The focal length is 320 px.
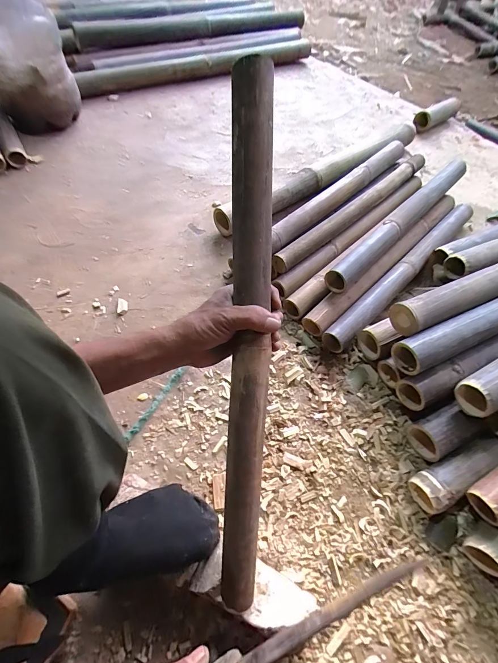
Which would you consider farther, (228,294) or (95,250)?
(95,250)

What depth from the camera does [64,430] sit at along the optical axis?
0.599ft

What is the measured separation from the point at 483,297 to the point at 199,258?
62.7cm

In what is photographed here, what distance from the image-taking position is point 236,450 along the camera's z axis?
1.262 feet

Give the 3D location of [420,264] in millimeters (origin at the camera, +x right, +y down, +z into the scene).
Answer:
(417, -163, 777)

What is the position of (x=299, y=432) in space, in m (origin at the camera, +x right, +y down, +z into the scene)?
(0.094, 0.190, 0.597)

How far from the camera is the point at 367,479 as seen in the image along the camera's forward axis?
561 millimetres

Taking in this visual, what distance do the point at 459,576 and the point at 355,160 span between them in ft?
3.374

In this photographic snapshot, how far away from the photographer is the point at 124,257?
31.43 inches

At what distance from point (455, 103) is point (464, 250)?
92.0 cm

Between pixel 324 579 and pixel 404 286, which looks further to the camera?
pixel 404 286

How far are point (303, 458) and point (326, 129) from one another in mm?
1164

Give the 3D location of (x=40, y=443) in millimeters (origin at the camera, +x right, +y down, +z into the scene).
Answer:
(-117, 63, 179)

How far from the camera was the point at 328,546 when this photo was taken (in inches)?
19.95

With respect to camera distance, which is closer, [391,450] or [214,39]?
[391,450]

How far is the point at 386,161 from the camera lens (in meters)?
0.943

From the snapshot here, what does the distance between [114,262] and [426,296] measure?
2.297ft

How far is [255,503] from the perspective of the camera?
390mm

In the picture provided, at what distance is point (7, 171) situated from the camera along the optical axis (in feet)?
2.962

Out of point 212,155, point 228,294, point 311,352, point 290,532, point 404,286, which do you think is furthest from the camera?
point 212,155

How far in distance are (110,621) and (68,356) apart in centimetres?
49.2

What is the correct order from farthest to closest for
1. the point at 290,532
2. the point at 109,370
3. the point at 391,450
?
1. the point at 391,450
2. the point at 290,532
3. the point at 109,370

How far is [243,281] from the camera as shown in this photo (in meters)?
0.381
